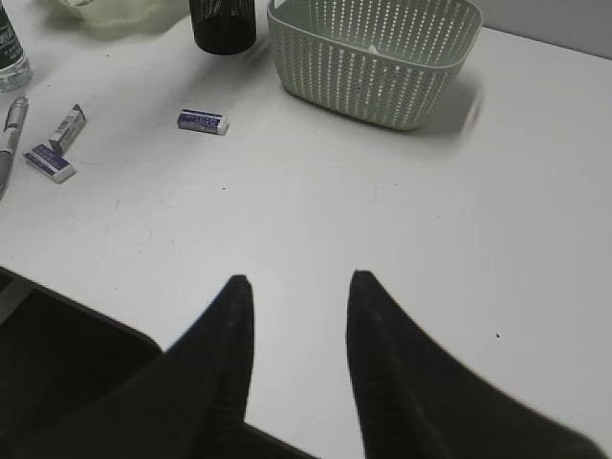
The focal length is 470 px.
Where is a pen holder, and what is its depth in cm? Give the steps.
Location: (224, 23)
Edges: (193, 27), (255, 27)
Apparent size = 255 − 193 = 62 px
Physical size ≈ 7.4 cm
Depth = focal length × physical size ÷ apparent size = 470 × 7.4 ÷ 62 = 56.1 cm
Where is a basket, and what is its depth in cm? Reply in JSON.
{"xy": [377, 61], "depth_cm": 43.2}
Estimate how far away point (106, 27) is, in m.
0.590
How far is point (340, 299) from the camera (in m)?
0.372
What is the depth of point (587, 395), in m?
0.335
